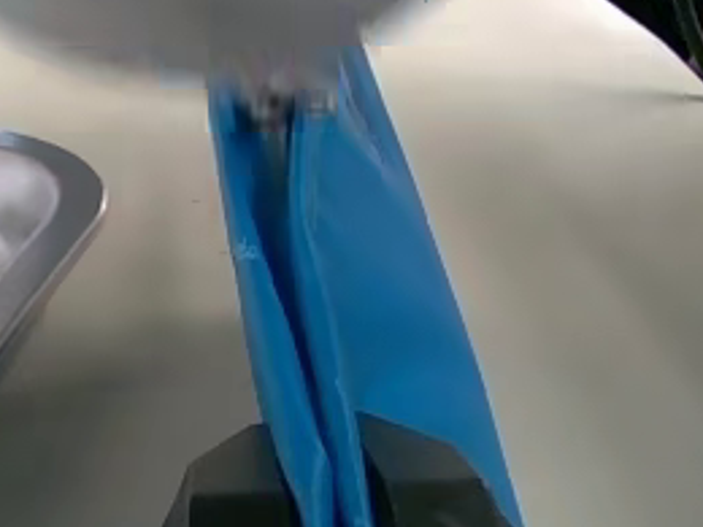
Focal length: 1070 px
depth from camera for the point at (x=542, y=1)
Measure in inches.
approximately 18.1 in
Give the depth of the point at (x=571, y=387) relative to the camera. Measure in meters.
approximately 0.215 m
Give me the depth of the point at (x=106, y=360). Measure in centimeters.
approximately 21.3 cm
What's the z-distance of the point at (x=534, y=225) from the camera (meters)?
approximately 0.281 m
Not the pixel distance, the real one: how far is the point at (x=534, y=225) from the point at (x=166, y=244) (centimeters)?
approximately 9.3 cm
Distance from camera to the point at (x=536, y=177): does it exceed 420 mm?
no
